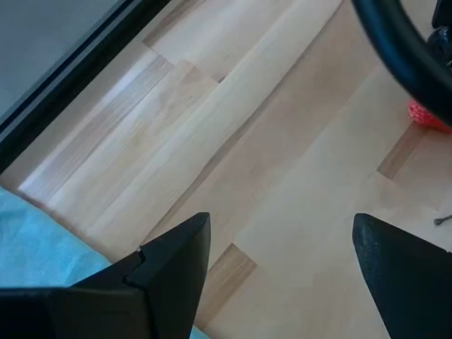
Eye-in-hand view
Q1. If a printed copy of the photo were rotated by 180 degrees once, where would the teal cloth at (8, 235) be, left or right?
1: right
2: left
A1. 1

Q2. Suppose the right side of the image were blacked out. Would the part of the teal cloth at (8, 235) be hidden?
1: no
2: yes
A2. 1

